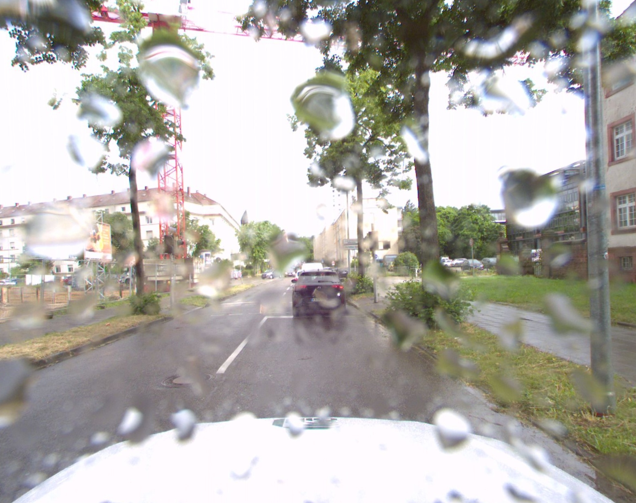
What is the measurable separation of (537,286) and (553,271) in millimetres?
8985

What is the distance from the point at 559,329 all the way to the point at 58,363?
9.78m

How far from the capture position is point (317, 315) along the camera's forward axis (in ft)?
41.9

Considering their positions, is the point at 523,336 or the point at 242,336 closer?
the point at 523,336

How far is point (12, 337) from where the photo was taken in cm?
914

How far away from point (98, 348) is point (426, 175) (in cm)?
844

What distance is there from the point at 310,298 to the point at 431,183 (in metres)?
4.87

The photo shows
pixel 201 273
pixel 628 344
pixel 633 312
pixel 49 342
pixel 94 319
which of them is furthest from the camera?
pixel 201 273

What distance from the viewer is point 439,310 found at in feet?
28.9

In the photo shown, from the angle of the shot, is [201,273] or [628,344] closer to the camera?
[628,344]

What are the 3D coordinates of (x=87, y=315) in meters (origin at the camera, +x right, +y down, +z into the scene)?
(-8.34, 2.27, 13.79)

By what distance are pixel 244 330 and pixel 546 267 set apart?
21.9 meters

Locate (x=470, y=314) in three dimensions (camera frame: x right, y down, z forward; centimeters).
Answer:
(409, 171, 1089)

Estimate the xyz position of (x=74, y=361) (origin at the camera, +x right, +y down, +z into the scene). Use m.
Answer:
(-4.55, 2.03, 7.07)

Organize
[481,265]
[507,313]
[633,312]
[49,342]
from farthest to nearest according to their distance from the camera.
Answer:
[481,265] → [507,313] → [633,312] → [49,342]

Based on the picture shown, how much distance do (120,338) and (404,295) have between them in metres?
7.21

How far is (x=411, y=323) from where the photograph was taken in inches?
356

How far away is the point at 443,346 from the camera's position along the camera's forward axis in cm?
695

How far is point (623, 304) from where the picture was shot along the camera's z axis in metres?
10.2

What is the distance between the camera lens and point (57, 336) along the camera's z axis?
30.0ft

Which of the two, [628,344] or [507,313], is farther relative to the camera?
[507,313]

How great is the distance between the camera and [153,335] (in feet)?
42.8

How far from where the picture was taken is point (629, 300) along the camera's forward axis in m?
10.7
